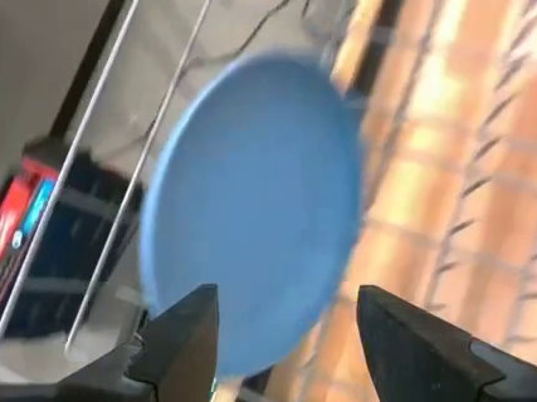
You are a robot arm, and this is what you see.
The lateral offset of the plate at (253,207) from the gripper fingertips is 10 millimeters to the left.
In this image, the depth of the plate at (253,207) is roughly 232 millimeters.
